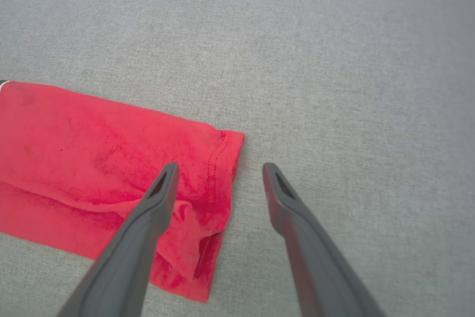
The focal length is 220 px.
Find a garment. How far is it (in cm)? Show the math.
Position in the image: (55, 153)
Opposite edges: (56, 247), (94, 96)
Size in the image = √((94 - 56)² + (247 - 96)²) = 156 px
Physical size ≈ 12.8 cm
Depth = focal length × physical size / size in the image = 220 × 12.8 / 156 = 18.1 cm
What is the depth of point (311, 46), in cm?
20.8
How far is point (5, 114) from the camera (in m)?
0.188
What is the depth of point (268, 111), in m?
0.185
